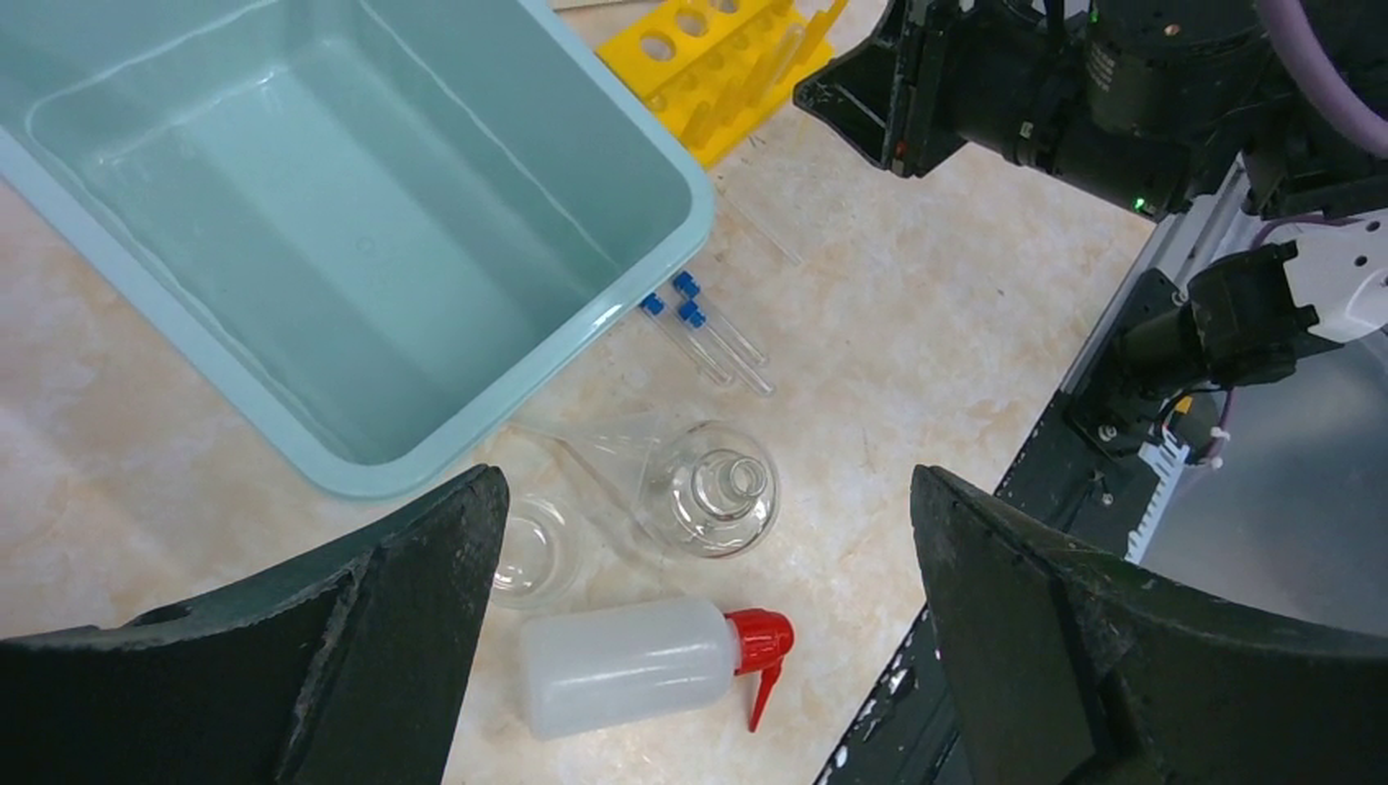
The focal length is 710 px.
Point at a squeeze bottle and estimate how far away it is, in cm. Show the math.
Pixel: (629, 663)
Edges: (655, 602), (659, 713)
Size in pixels = √((659 − 655)² + (713 − 602)²) = 111 px
Physical size ≈ 5.5 cm
Distance = focal length × physical size / size in pixels = 710 × 5.5 / 111 = 35.2 cm
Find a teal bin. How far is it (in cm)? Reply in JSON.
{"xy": [369, 183], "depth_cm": 42.3}
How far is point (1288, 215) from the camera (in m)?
0.272
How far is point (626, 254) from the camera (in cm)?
40.4
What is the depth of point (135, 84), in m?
0.367
